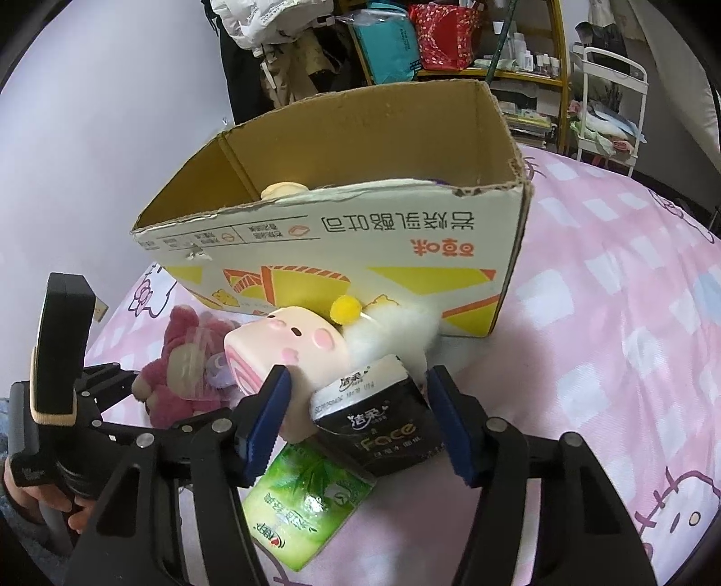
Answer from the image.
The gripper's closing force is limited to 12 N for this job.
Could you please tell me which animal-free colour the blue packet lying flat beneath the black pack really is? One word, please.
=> Green
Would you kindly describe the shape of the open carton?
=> It is a rectangular box with an open top.
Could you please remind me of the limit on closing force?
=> The closing force is limited to 12 N.
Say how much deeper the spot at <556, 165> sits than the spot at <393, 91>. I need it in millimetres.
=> 73 millimeters
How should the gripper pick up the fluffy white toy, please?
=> Please close the fingers gently around its soft body and lift it slowly.
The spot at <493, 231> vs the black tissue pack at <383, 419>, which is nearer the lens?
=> The spot at <493, 231>
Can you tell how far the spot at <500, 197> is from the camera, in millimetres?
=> 74 millimeters
